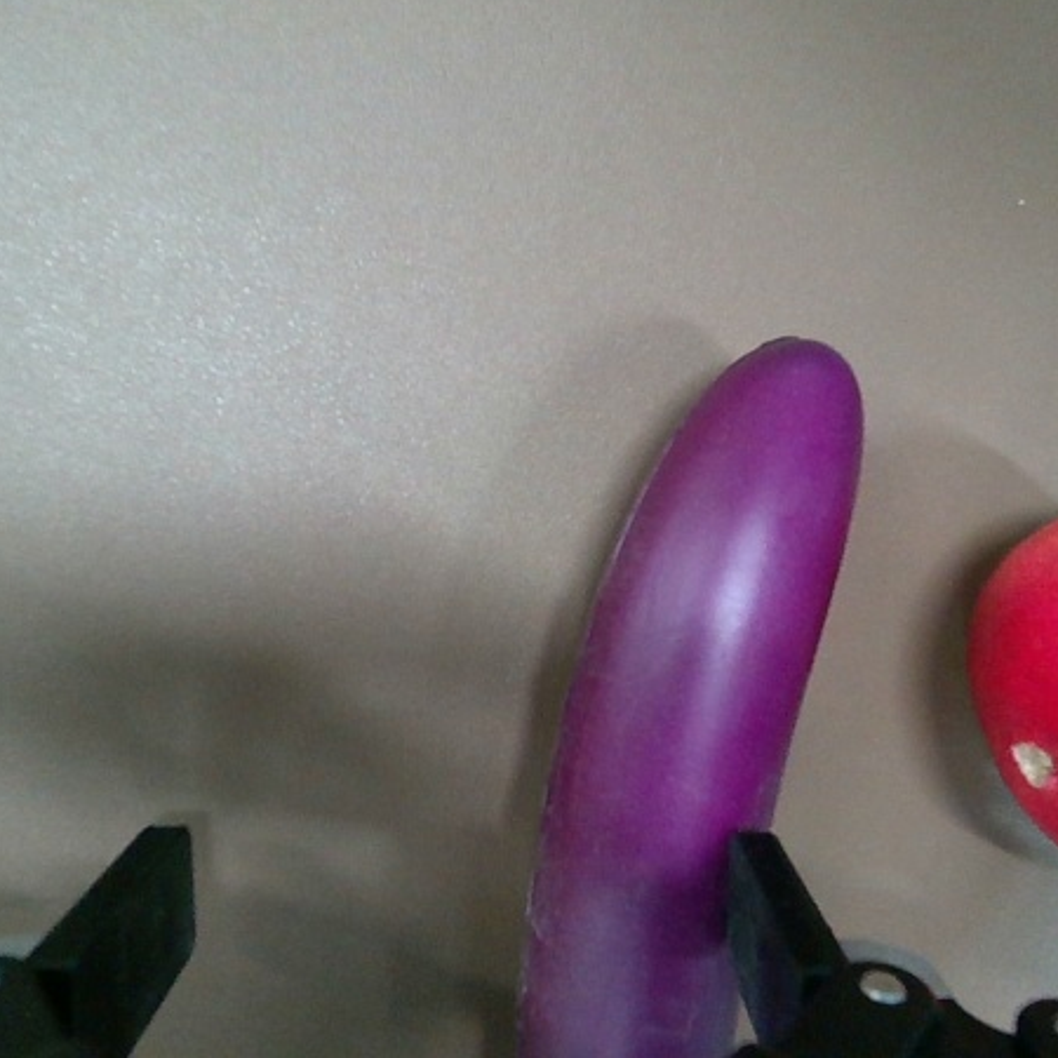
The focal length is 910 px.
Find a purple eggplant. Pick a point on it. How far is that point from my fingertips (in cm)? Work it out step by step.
Where the fingertips would meet: pixel (462, 848), depth: about 16.4 cm
Purple eggplant: pixel (682, 706), depth: about 14.4 cm
Ahead = object depth - fingertip depth = 14.4 - 16.4 = -2.0 cm
Right of the fingertips: about 3.6 cm
Down from the fingertips: about -3.0 cm
Distance = sqrt(ahead^2 + right^2 + down^2) = sqrt((-2.0)^2 + 3.6^2 + (-3.0)^2) = 5.1 cm
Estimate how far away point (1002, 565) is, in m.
0.187
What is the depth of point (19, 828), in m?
0.148
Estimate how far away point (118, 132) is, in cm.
14.9
